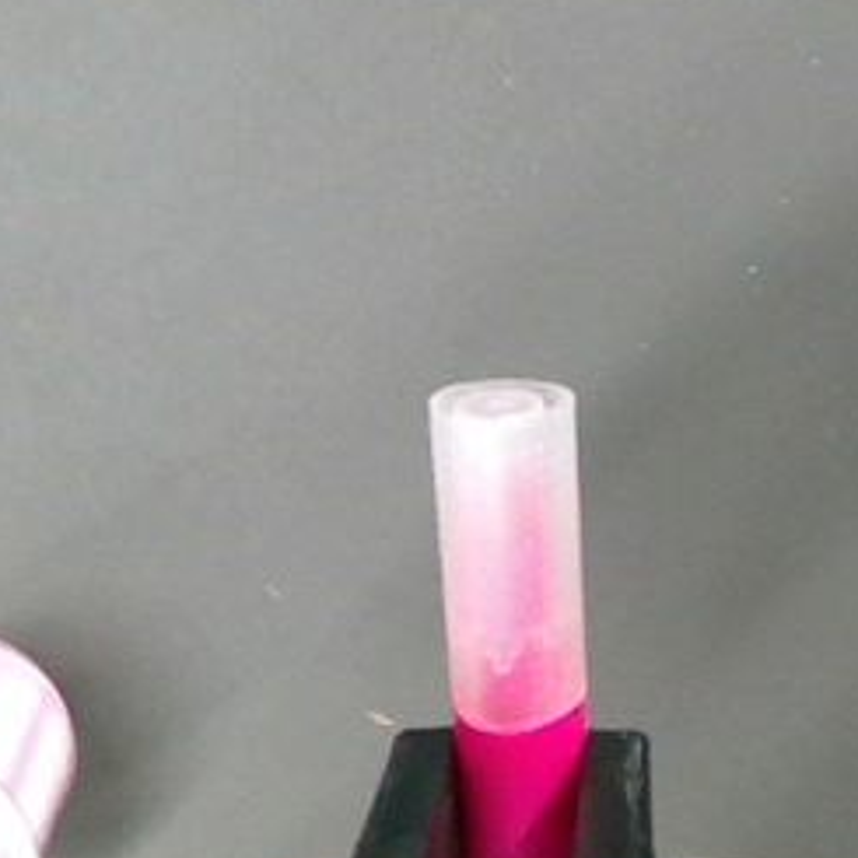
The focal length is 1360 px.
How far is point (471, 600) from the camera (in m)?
0.145
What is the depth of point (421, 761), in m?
0.152
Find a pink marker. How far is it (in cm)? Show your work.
Pixel: (502, 432)
Opposite edges: (459, 785), (578, 778)
Size in pixels = sqrt((578 - 459)**2 + (785 - 778)**2) = 119 px
True size ~ 1.3 cm
Distance from the camera = focal length * true size / size in pixels = 1360 * 1.3 / 119 = 14.9 cm
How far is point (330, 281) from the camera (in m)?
0.474
